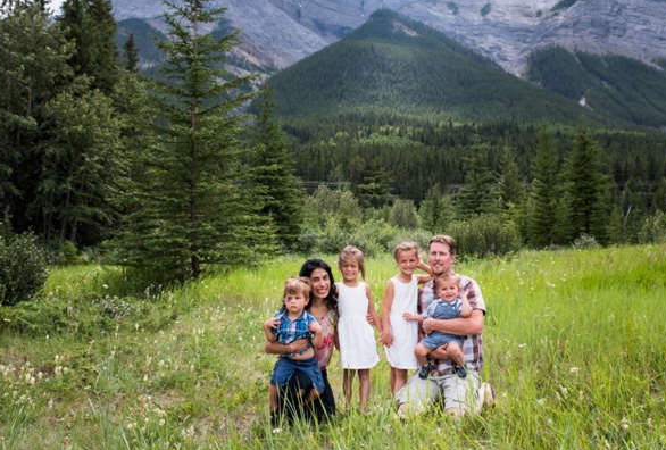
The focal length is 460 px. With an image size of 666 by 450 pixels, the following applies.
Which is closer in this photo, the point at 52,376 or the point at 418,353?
the point at 418,353

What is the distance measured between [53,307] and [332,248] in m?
14.1

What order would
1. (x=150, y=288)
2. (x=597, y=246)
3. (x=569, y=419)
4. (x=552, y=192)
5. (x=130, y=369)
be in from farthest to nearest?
(x=552, y=192) → (x=597, y=246) → (x=150, y=288) → (x=130, y=369) → (x=569, y=419)

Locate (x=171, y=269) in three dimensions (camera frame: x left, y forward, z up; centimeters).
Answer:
(347, 1015, -94)

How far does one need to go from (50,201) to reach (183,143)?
16720 mm

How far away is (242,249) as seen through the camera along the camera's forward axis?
1003cm

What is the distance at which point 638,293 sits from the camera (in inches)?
229

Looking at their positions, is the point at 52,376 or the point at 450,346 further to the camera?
the point at 52,376

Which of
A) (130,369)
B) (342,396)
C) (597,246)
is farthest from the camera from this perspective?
(597,246)

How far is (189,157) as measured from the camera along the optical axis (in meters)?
9.68

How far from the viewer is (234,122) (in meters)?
9.83

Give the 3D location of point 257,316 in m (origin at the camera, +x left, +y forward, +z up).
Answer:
(1.15, 7.24, -1.39)

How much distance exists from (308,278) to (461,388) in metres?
1.31

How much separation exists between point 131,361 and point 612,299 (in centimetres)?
573

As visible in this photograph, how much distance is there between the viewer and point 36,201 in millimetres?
22931

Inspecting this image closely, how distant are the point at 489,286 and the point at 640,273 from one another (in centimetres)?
225

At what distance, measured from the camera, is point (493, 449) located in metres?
2.48

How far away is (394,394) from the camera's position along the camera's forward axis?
3.52m

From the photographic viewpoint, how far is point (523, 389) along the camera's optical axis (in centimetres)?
336

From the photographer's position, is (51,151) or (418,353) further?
(51,151)

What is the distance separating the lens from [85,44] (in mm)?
25396

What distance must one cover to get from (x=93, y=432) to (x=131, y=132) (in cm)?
2487

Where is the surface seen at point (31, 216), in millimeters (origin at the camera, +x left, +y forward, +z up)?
(15252, 24025, 496)
